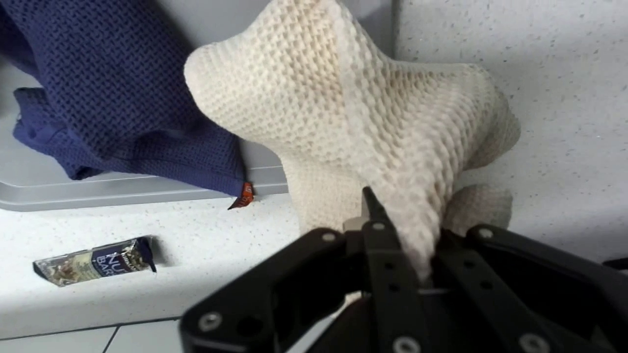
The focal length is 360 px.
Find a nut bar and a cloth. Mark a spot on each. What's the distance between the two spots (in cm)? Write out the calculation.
Nut bar: at (95, 261), depth: about 38.9 cm
Cloth: at (339, 108), depth: about 15.0 cm
Offset across the image: about 27.9 cm
Depth offset = 38.9 - 15.0 = 23.9 cm
Distance = sqrt(offset across the image^2 + depth offset^2) = sqrt(27.9^2 + 23.9^2) = 36.7 cm
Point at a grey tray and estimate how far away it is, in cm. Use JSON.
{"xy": [142, 193], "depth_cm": 33.8}
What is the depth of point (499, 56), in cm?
27.1
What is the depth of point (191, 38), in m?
0.271
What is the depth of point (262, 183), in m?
0.327
